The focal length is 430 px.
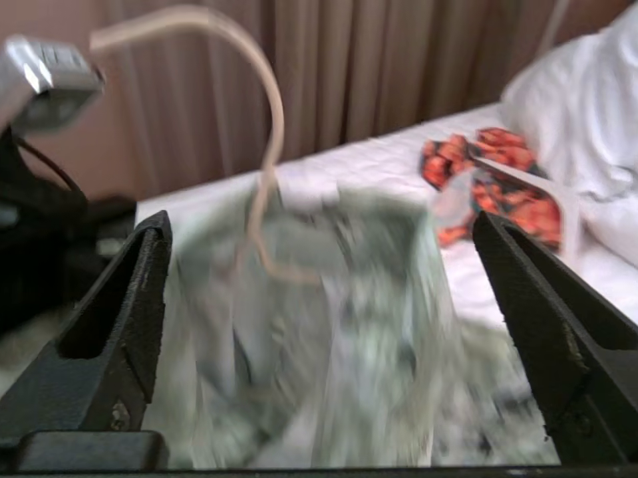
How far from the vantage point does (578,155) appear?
879 millimetres

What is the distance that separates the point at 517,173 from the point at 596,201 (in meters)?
0.165

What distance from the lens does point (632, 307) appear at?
0.685 metres

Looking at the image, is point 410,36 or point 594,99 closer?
point 594,99

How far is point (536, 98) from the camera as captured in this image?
42.97 inches

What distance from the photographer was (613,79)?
862mm

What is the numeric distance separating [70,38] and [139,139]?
1.255ft

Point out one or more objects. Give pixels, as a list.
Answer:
- thin cream hanger (277, 120)

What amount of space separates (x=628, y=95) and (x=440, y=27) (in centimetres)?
107.1

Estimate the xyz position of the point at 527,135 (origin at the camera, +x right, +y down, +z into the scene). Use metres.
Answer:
(0.494, -0.247, 1.051)

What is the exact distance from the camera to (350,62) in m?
1.595

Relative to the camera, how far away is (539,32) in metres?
1.507

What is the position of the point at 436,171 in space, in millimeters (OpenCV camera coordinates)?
(263, -152, 991)

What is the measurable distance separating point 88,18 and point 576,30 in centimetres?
155.5

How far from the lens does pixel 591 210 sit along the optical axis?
2.618ft

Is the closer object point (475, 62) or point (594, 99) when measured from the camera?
point (594, 99)

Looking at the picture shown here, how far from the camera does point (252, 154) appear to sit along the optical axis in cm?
180.7

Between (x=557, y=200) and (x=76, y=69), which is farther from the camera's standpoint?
(x=557, y=200)
